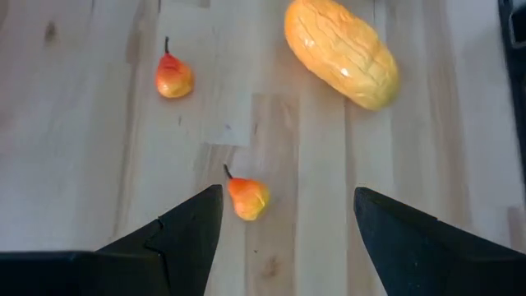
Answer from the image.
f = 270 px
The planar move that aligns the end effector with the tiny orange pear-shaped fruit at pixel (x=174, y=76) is 80 millimetres left and 39 millimetres up.
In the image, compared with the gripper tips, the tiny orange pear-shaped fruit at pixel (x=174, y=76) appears higher.
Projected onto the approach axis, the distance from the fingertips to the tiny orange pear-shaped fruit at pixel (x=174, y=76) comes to 114 millimetres.
